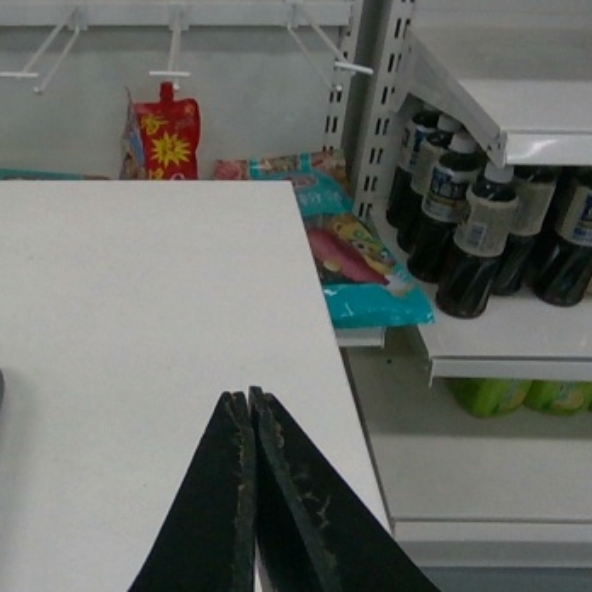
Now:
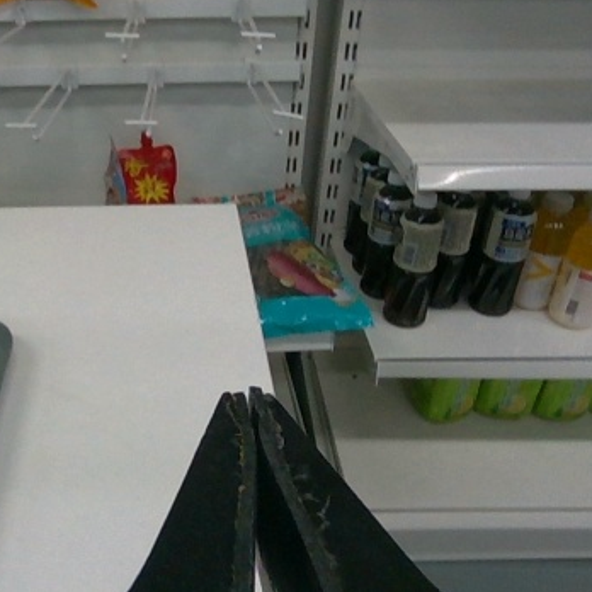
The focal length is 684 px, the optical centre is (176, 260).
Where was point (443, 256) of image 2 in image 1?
[512, 236]
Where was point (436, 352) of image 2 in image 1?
[497, 350]
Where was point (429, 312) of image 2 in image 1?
[490, 300]
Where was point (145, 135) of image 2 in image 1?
[169, 87]
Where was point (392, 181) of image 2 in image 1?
[455, 147]
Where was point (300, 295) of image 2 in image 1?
[348, 282]
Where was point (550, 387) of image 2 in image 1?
out of view
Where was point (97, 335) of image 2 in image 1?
[119, 370]
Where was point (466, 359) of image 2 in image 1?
[534, 358]
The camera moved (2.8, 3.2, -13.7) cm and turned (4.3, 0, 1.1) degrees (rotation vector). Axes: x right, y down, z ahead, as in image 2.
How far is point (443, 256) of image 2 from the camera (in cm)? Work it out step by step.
In image 1: (512, 236)
Lens distortion: small
With the camera's turn undone = (512, 236) rotated by (-4.3, 0, -1.1) degrees = (512, 281)
Disparity in x = 512 − 443 = 69 px
Pixels from centre = 512 − 176 = 336 px
Depth = (focal length × move right − pixels from centre × move ahead) ÷ disparity = (684 × 2.8 − 336 × (-13.7)) ÷ 69 = (1915.2 − (-4603.2)) ÷ 69 = 6518.4 ÷ 69 = 94.5 cm
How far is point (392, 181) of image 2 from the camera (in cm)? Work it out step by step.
In image 1: (455, 147)
Lens distortion: small
With the camera's turn undone = (455, 147) rotated by (-4.3, 0, -1.1) degrees = (451, 194)
Disparity in x = 451 − 392 = 59 px
Pixels from centre = 451 − 176 = 275 px
Depth = (focal length × move right − pixels from centre × move ahead) ÷ disparity = (684 × 2.8 − 275 × (-13.7)) ÷ 59 = (1915.2 − (-3767.5)) ÷ 59 = 5682.7 ÷ 59 = 96.3 cm
